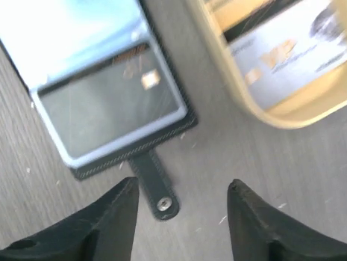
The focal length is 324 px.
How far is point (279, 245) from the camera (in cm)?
7.2
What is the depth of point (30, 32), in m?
0.217
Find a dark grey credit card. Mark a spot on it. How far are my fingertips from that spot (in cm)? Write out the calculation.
Where the fingertips would meet: pixel (180, 185), depth ≈ 14.9 cm
Dark grey credit card: pixel (113, 108), depth ≈ 22.6 cm
Ahead = object depth - fingertip depth = 22.6 - 14.9 = 7.7 cm
Right of the fingertips ≈ -4.8 cm
Down from the fingertips ≈ -4.4 cm
Straight-line distance = √(ahead² + right² + down²) = √(7.7² + (-4.8)² + (-4.4)²) = 10.1 cm
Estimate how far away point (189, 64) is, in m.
0.240
